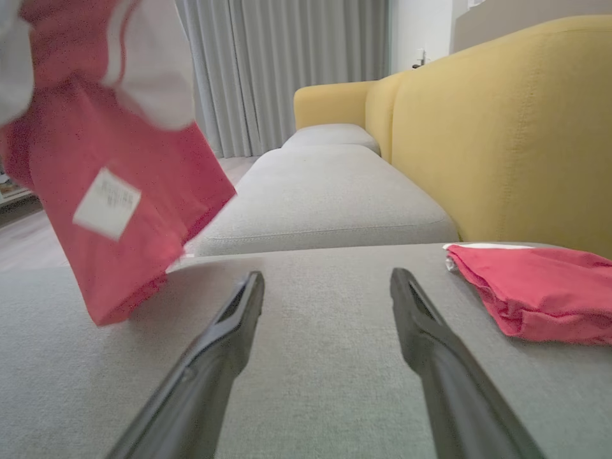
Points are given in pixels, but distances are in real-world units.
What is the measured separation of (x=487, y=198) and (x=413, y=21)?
2.251 m

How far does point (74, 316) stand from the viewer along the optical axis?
332 mm

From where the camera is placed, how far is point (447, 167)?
0.762m

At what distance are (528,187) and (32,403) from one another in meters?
0.684

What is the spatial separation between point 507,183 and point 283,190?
1.620ft

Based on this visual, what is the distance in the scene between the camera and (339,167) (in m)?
1.021

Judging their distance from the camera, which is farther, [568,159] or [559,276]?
[568,159]

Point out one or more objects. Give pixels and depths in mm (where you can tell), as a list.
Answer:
- yellow sofa (539, 128): 484 mm
- hanging garment (125, 178)
- folded red cloth (565, 296): 233 mm

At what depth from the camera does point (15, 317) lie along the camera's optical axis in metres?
0.343

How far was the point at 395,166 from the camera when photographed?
4.748 feet

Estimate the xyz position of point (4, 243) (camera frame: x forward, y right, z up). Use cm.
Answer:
(170.7, -161.1, -7.6)

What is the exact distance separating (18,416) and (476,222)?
2.285 feet

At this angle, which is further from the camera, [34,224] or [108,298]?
[34,224]

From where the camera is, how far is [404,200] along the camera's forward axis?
71.7 cm

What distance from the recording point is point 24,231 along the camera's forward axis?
6.163ft

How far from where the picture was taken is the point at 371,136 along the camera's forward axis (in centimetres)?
212.0

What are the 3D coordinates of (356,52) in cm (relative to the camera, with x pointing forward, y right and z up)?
(332.9, 51.7, 181.0)

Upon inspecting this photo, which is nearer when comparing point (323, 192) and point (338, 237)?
point (338, 237)
